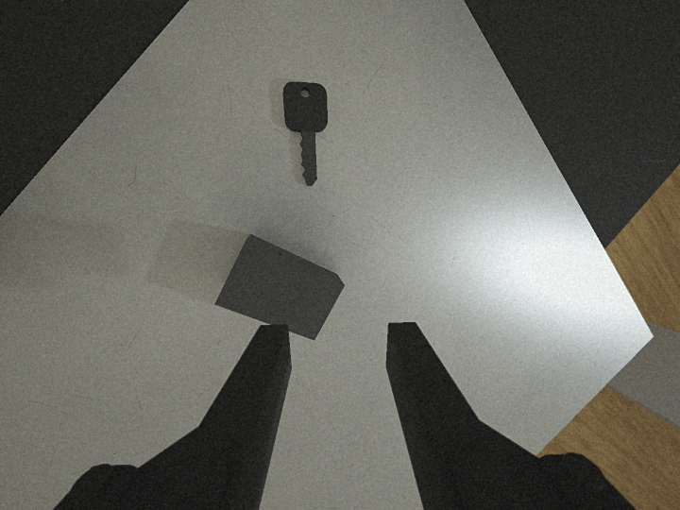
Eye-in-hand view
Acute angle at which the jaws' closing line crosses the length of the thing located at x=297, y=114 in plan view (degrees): 89 degrees
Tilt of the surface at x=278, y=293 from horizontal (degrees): 0 degrees
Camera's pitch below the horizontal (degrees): 71 degrees
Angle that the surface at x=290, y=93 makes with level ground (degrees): 0 degrees
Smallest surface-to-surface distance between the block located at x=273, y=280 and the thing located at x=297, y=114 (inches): 1.3 inches
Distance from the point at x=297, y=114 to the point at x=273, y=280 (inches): 2.9 inches
